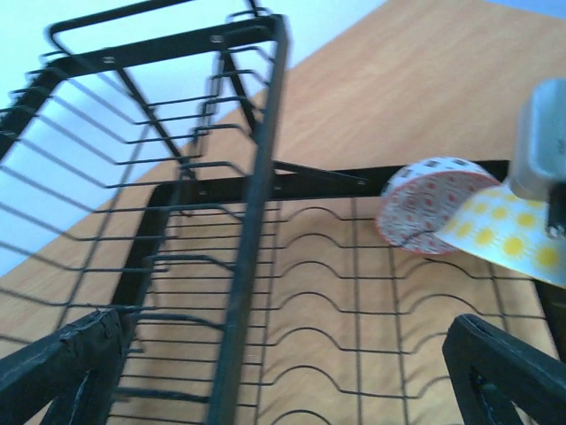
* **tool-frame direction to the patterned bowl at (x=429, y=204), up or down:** down
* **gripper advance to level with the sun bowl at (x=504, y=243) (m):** 0.102
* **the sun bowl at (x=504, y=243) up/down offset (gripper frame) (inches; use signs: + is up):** -1.3
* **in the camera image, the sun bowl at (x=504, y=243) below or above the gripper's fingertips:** above
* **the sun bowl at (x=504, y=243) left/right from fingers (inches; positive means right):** 5.1
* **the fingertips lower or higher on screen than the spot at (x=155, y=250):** lower
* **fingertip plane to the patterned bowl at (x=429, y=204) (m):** 0.223
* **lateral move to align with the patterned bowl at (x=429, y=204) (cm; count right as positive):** 13.5
